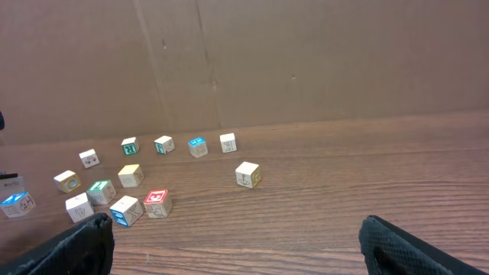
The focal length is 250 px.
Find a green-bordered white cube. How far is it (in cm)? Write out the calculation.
Pixel: (101, 192)
Edge pixels: (95, 181), (107, 203)
Size in pixels = sqrt((107 - 95)**2 + (203 - 181)**2) = 25 px
Physical size ~ 4.4 cm
Depth = focal length * physical size / size in pixels = 250 * 4.4 / 25 = 44.0 cm
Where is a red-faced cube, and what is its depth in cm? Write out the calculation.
Pixel: (158, 201)
Edge pixels: (144, 205), (171, 202)
Size in pixels = sqrt((171 - 144)**2 + (205 - 202)**2) = 27 px
Physical size ~ 3.9 cm
Depth = focal length * physical size / size in pixels = 250 * 3.9 / 27 = 36.1 cm
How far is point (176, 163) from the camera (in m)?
0.521
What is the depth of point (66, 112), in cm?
72.2
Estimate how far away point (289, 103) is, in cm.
60.6
